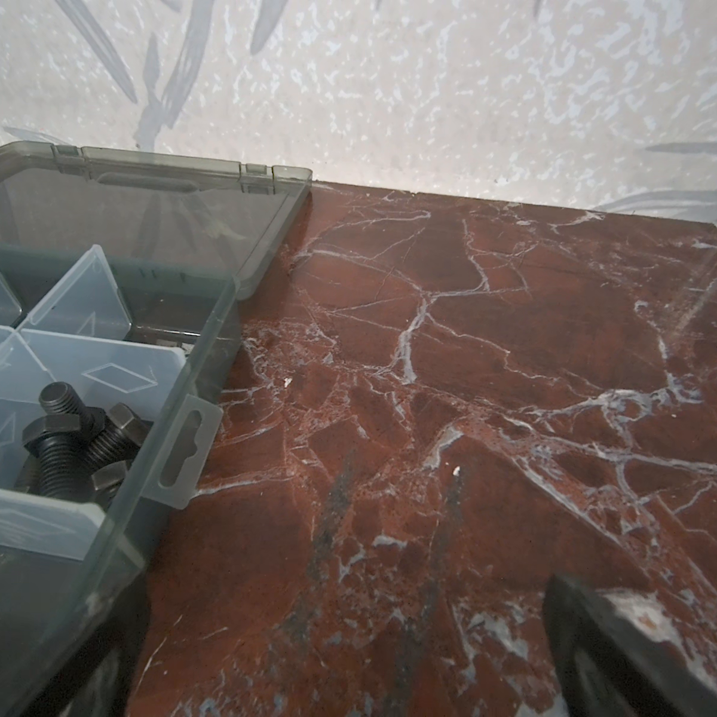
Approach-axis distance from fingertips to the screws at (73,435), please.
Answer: Ignoring sideways offset, the screws at (73,435) is ahead of the fingertips along the tool axis by 0.08 m.
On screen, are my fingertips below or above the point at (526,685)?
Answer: In the photo, the fingertips are above the point at (526,685).
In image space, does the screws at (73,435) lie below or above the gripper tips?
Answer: The screws at (73,435) appears above the gripper tips in the photo.
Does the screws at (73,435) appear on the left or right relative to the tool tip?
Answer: In the photo, the screws at (73,435) is found to the left of the gripper.
